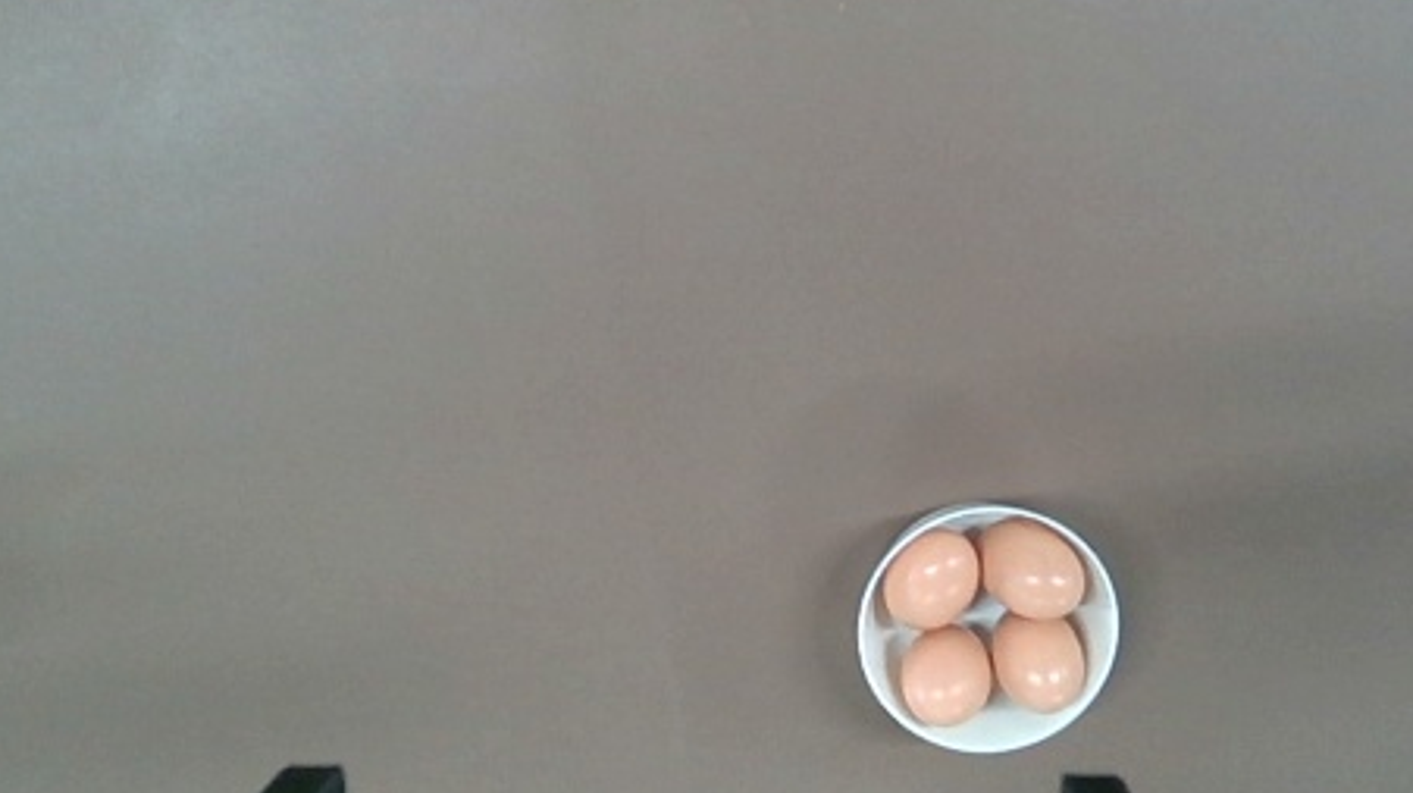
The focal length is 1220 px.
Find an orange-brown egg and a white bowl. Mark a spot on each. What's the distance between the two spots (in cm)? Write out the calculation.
Orange-brown egg: pixel (1041, 659), depth ≈ 54.2 cm
White bowl: pixel (1007, 728), depth ≈ 56.1 cm
Difference in the image plane ≈ 3.9 cm
Depth difference = 56.1 - 54.2 = 1.9 cm
Distance = √(difference in the image plane² + depth difference²) = √(3.9² + 1.9²) = 4.3 cm
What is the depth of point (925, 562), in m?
0.542
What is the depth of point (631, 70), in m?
0.546
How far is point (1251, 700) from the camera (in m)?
0.604
